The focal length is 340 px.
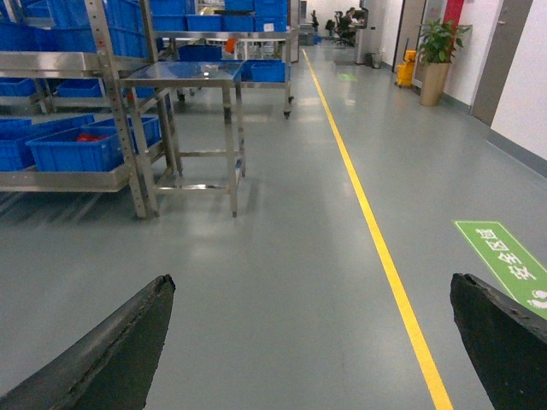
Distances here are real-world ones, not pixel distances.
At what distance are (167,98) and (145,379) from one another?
239.8 cm

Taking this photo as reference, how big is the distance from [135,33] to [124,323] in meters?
2.366

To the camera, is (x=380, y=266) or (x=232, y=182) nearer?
(x=380, y=266)

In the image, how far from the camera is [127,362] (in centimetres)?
7.3

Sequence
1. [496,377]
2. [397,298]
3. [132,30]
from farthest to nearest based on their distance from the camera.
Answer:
[132,30] > [397,298] > [496,377]

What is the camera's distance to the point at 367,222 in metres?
1.996

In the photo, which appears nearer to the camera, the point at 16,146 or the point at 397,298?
the point at 397,298

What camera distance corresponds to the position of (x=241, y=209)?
6.944 feet

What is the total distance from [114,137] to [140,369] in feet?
6.468

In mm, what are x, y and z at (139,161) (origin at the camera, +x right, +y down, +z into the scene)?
(-757, -279, 1859)

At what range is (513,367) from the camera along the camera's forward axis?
79mm

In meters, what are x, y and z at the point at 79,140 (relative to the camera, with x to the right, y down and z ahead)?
(-1.170, -0.421, 1.999)

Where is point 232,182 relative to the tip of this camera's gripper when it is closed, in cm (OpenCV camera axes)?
(-26.9, -19.1, 182.3)

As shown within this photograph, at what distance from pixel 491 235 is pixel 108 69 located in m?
2.131

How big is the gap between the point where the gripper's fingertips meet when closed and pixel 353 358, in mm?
1244

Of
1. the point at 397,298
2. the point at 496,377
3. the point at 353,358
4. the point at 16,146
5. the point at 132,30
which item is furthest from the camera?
the point at 132,30

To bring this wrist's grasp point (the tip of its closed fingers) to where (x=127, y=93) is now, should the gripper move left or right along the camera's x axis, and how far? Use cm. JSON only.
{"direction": "left", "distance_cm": 74.7}

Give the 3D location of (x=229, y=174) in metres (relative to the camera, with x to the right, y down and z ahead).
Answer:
(-0.275, -0.208, 1.897)

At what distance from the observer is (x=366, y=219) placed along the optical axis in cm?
202.5

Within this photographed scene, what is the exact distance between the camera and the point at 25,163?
69.29 inches

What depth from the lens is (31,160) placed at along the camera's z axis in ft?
5.902

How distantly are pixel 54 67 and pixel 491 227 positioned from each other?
2.327m

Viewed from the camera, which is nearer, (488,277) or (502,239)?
(488,277)

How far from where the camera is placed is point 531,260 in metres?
1.702

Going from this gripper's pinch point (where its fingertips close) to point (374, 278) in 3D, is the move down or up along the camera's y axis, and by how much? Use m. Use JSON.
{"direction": "down", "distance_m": 0.282}

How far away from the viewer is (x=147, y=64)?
6.695 ft

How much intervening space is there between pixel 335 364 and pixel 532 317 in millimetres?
1222
